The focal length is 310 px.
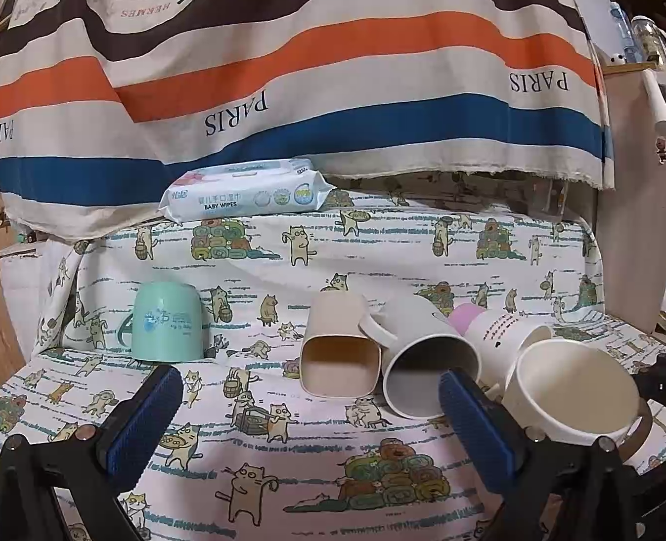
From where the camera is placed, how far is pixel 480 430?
0.249 feet

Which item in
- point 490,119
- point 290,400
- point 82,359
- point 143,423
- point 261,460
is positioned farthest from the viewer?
point 490,119

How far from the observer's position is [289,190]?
1.163ft

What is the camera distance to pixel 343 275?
15.75 inches

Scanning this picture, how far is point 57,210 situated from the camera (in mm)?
274

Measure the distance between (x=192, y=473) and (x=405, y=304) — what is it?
239mm

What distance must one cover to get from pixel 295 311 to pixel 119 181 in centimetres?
30.3

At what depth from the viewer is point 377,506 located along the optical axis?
5.91 inches

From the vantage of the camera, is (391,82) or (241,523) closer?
(241,523)

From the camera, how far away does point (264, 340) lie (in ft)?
1.186

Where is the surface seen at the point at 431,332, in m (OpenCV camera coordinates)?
(0.075, 0.046, 0.218)

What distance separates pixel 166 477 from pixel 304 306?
0.914ft

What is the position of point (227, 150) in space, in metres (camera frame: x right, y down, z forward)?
(-0.160, -0.187, 0.425)

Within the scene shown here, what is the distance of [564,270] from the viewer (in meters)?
0.459

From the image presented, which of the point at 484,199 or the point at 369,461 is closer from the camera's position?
the point at 369,461

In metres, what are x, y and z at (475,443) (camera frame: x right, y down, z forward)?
(0.046, 0.054, 0.077)

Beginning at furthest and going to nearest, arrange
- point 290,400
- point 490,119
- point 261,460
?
point 490,119, point 290,400, point 261,460

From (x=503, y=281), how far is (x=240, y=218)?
0.414 m

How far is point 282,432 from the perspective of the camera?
21.6 centimetres

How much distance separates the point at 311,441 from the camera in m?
0.207

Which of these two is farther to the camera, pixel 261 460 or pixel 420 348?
pixel 420 348

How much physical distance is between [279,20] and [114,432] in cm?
52.6

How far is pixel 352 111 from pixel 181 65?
253mm
